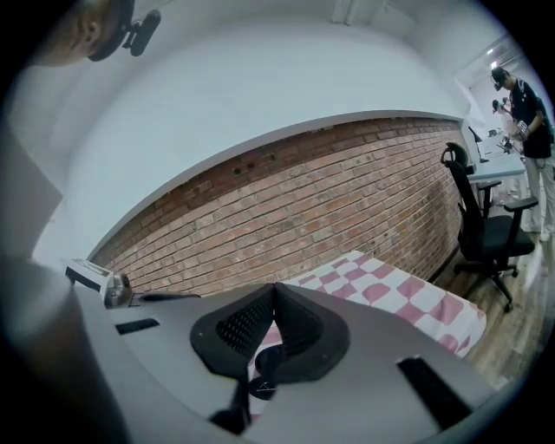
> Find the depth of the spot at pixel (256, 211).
64.1 centimeters
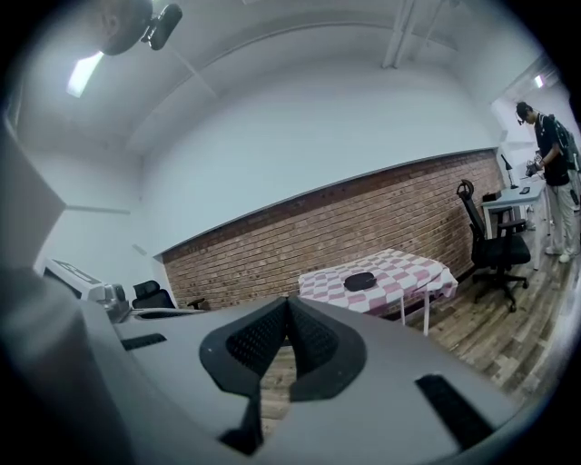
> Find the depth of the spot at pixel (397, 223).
105.2 centimeters
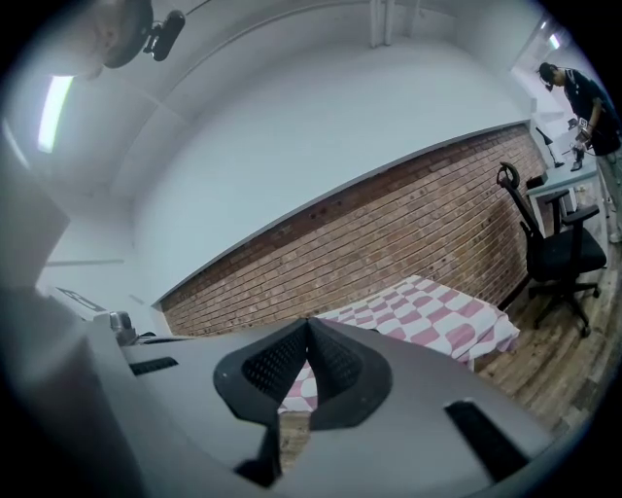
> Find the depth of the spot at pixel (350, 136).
77.1 centimeters
